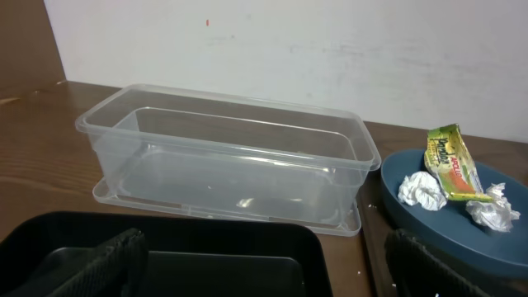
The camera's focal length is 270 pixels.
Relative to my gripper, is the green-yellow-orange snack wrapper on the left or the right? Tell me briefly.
I'm going with right.
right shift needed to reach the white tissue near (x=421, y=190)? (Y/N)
Y
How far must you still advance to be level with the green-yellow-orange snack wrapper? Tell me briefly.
Roughly 26.1 cm.
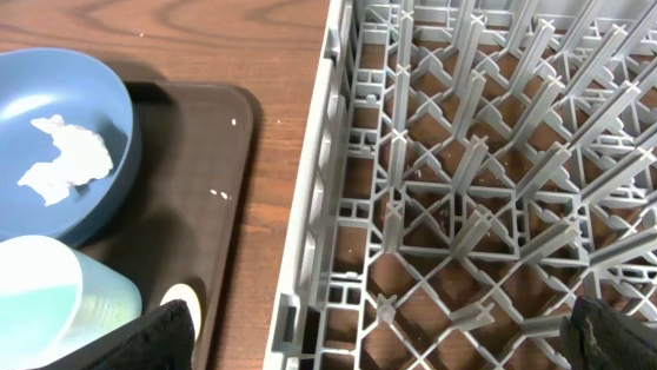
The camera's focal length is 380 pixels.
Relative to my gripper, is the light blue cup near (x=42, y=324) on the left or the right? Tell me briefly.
I'm going with left.
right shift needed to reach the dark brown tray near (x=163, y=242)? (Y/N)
N
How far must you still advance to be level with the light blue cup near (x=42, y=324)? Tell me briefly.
Roughly 12.5 cm.
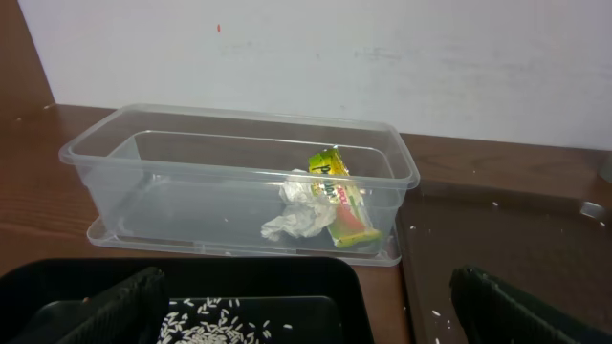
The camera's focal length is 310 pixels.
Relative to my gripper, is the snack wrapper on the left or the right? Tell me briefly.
I'm going with right.
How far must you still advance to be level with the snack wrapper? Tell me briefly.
Roughly 17.8 cm.
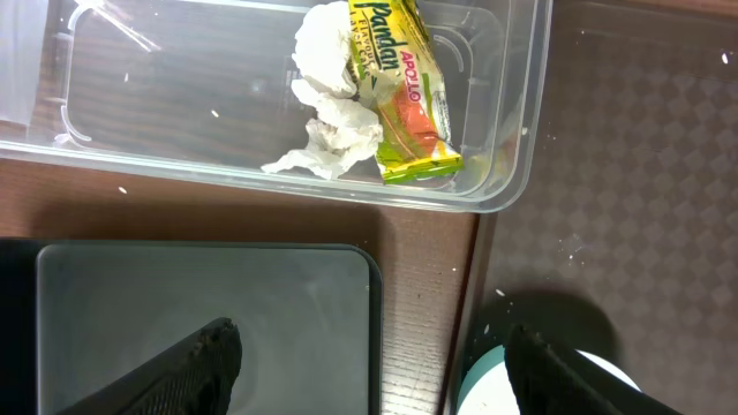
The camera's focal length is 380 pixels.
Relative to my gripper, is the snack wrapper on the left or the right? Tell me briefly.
I'm going with right.
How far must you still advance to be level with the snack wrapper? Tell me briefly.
Roughly 18.4 cm.
